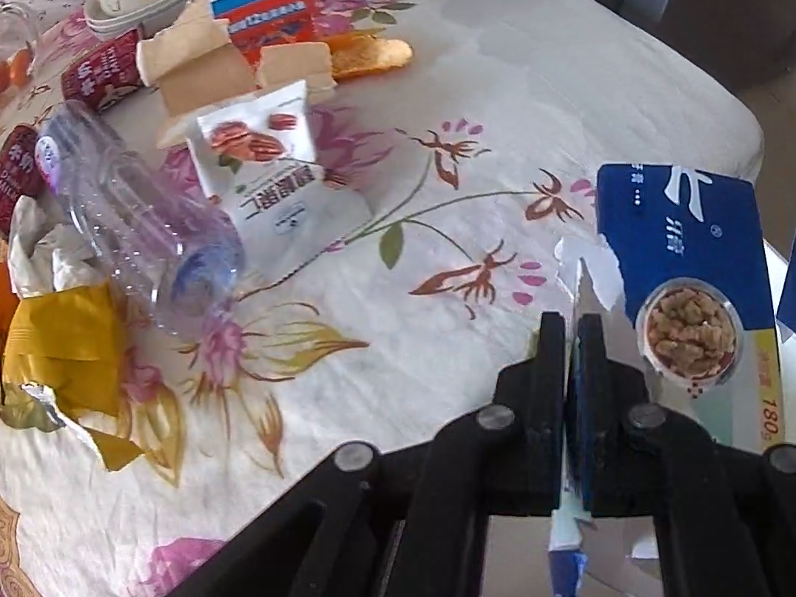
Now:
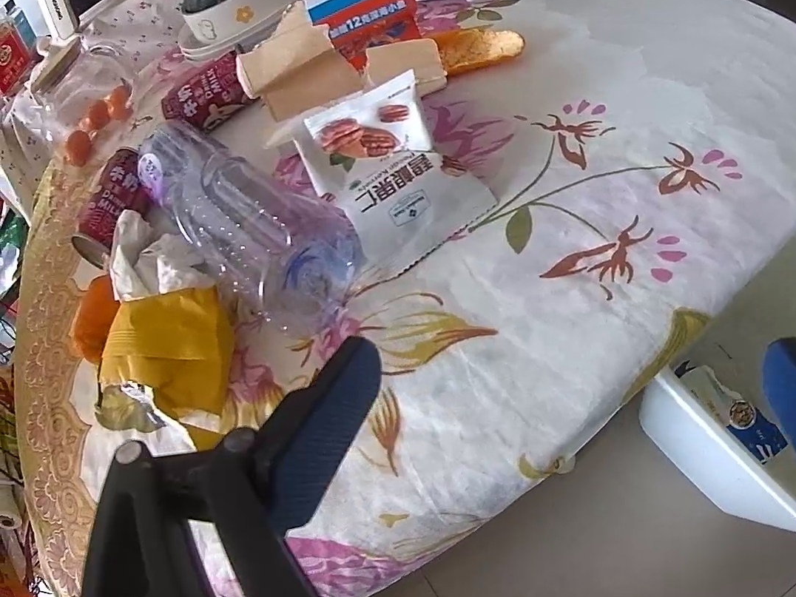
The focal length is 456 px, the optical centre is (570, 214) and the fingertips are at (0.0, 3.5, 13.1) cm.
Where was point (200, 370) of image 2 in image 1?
[96, 371]
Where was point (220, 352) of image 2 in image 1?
[113, 353]
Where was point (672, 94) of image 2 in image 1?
[549, 119]
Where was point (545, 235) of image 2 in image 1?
[416, 252]
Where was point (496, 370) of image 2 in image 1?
[369, 380]
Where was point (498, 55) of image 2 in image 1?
[387, 63]
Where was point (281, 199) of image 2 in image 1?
[171, 201]
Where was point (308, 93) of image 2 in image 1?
[202, 87]
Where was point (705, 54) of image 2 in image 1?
[588, 80]
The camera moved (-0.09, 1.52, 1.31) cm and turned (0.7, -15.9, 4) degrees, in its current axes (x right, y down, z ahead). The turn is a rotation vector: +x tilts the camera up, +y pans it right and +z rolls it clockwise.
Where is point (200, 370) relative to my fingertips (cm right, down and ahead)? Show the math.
Same point in image 1: (96, 371)
Lens distortion: too large to triangulate
Depth ≈ 15.5 cm
Right of the camera ≈ -17.8 cm
Down from the camera ≈ 7.5 cm
From the fingertips = (right, down, depth) - fingertips = (-17.8, 7.5, 15.5) - (0.0, 3.5, 13.1) = (-17.8, 4.0, 2.4) cm
If I closed now, would that point be between the fingertips? no
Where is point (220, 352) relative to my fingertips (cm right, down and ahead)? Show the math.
Same point in image 1: (113, 353)
Lens distortion: too large to triangulate
Depth ≈ 16.3 cm
Right of the camera ≈ -16.8 cm
Down from the camera ≈ 6.6 cm
From the fingertips = (right, down, depth) - fingertips = (-16.8, 6.6, 16.3) - (0.0, 3.5, 13.1) = (-16.8, 3.1, 3.2) cm
If I closed now, would that point be between the fingertips? no
